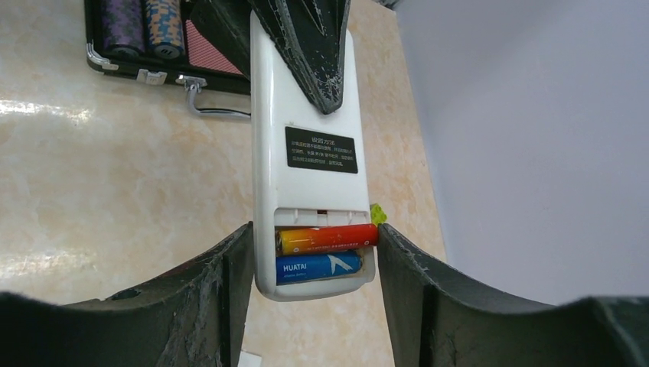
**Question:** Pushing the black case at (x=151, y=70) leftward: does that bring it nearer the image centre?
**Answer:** no

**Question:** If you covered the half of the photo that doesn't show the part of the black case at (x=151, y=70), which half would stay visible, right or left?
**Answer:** left

